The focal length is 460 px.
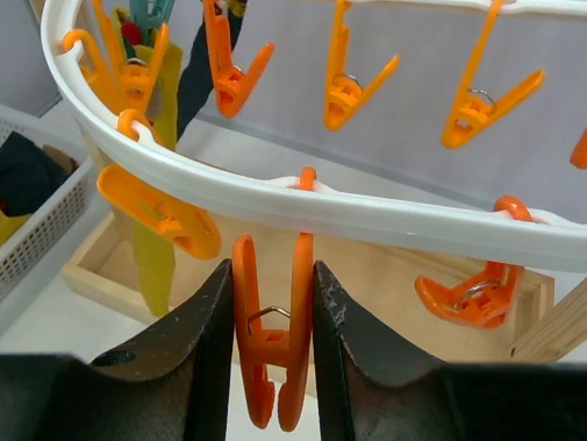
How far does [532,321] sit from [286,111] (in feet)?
1.547

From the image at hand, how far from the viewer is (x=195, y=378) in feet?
0.227

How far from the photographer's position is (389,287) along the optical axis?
2.011ft

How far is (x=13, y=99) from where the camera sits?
812 millimetres

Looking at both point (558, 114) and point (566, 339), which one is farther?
point (558, 114)

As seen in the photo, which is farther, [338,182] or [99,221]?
[338,182]

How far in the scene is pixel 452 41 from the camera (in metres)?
0.568

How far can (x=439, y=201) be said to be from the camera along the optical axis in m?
0.725

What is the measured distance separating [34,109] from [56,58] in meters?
0.823

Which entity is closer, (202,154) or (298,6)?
(298,6)

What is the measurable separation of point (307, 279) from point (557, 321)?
414 millimetres

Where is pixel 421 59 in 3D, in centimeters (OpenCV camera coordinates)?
(17.0, -21.4, 60.1)

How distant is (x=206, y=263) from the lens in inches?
24.43

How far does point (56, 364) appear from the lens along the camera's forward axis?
0.034m

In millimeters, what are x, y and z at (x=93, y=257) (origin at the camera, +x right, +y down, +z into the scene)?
(-259, 48, 584)

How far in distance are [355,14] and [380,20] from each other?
3.4cm

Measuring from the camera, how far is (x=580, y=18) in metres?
0.175

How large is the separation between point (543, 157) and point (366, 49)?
292 millimetres

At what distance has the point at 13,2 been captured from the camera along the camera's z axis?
2.438 feet

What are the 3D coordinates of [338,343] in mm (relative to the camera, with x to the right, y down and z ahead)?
(8, 23, 85)

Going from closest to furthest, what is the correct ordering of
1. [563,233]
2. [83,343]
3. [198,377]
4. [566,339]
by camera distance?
[198,377]
[563,233]
[566,339]
[83,343]

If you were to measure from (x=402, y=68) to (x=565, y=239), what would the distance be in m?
0.557

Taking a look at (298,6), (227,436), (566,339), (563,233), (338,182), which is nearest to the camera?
(563,233)
